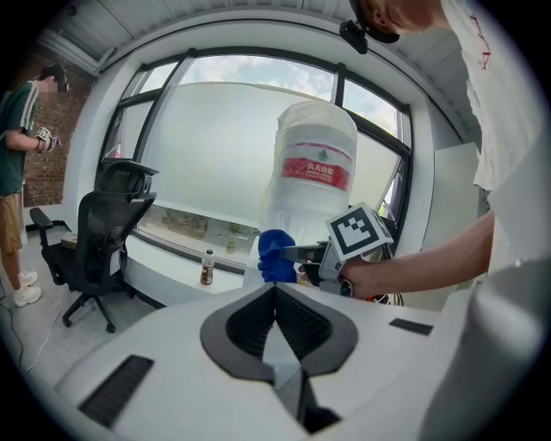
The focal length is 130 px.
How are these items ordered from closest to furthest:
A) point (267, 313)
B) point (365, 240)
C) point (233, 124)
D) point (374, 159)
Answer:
1. point (267, 313)
2. point (365, 240)
3. point (233, 124)
4. point (374, 159)

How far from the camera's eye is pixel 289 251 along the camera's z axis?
0.823 ft

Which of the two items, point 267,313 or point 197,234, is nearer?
point 267,313

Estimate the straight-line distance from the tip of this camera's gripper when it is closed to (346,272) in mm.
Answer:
115

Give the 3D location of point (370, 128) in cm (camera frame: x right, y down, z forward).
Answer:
(86.9, -83.2, 88.3)

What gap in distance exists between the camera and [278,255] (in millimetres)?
268

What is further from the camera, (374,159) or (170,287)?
(374,159)

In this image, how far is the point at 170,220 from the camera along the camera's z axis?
1087mm

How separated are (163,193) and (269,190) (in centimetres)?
116.9

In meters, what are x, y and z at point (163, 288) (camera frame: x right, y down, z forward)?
(-0.780, 0.477, 0.677)

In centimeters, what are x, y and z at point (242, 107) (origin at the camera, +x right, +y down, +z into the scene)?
(-28.0, -96.2, 88.8)

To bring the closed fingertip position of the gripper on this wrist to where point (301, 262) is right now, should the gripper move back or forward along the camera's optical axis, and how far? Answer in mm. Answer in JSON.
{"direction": "forward", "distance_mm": 115}

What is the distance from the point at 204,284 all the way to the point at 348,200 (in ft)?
3.02

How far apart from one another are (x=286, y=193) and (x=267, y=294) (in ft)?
0.91

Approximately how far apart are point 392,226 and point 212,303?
1470mm

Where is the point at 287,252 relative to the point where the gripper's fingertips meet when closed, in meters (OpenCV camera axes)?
(0.018, 0.013, 0.145)

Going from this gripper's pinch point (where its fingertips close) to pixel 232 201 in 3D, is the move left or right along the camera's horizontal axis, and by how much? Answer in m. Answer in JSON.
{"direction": "left", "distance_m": 0.352}

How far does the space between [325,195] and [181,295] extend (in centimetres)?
102.0

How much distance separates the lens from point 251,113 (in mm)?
899

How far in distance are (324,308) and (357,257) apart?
13.4 cm

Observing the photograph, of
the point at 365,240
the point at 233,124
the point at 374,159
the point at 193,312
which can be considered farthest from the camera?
the point at 374,159

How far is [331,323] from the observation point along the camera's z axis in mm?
50

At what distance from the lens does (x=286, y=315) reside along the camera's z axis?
87 mm

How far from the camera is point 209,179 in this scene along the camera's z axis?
967 mm

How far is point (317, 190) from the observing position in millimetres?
314

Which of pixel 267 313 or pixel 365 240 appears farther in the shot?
pixel 365 240

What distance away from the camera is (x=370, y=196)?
1.09 m
